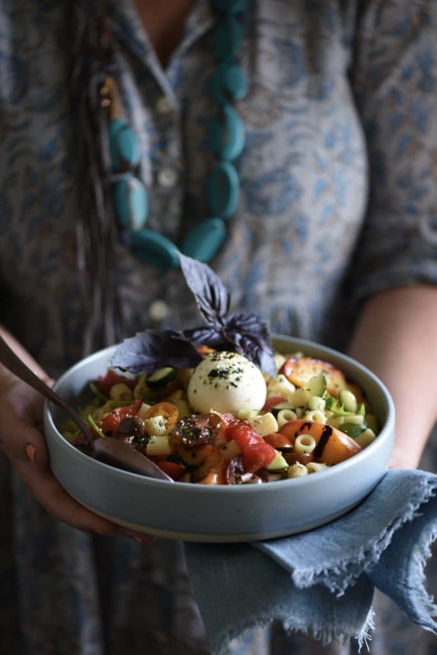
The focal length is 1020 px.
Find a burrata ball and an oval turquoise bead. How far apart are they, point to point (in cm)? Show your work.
Burrata ball: pixel (226, 384), depth ≈ 71.9 cm
Oval turquoise bead: pixel (222, 190), depth ≈ 96.4 cm
Offset across the image ≈ 17.0 cm
Depth offset = 96.4 - 71.9 = 24.5 cm
Distance = √(offset across the image² + depth offset²) = √(17.0² + 24.5²) = 29.8 cm
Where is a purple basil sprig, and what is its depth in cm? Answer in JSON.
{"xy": [209, 334], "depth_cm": 78.2}
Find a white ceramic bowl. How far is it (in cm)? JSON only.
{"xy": [222, 501], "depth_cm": 65.6}
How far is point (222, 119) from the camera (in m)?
0.96
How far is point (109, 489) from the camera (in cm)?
68.0
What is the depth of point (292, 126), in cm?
98.0
